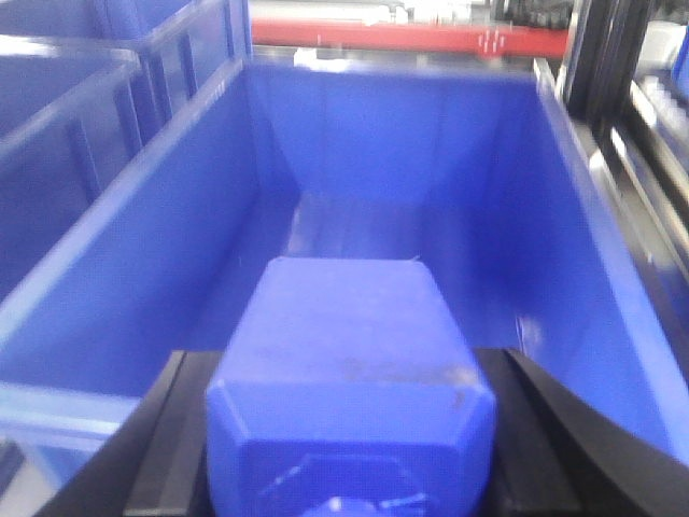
[INFO] range delta the spot at pixel (646,125) minus the spot at pixel (365,422): 31 inches.
[INFO] farther target (the spot at pixel (252,271), the spot at pixel (103,267)): The spot at pixel (252,271).
[INFO] the spot at pixel (365,422) / the spot at pixel (106,215) distance: 13 inches.
[INFO] lens-to-spot at pixel (106,215) distance: 14 inches.
